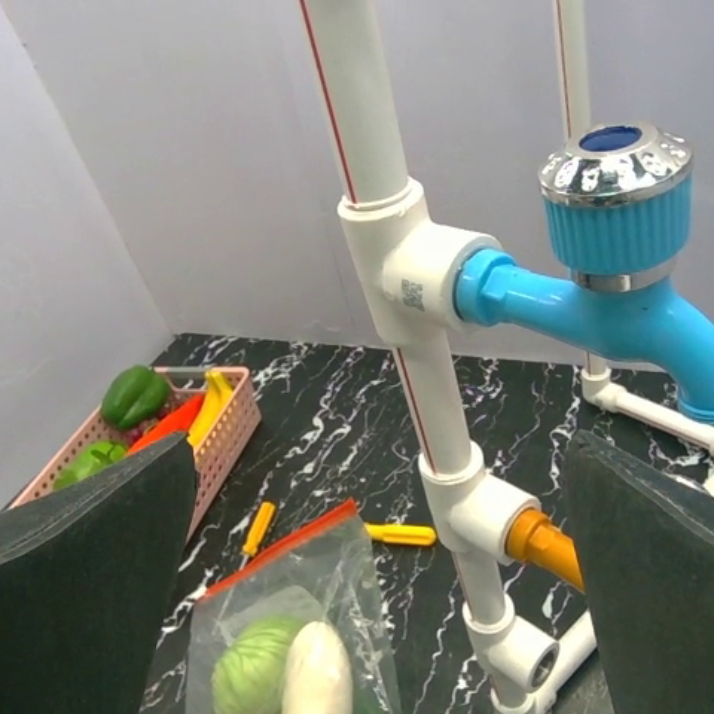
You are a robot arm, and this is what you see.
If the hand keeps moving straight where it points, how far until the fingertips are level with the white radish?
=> Close to 52 millimetres.
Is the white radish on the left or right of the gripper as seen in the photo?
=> The answer is left.
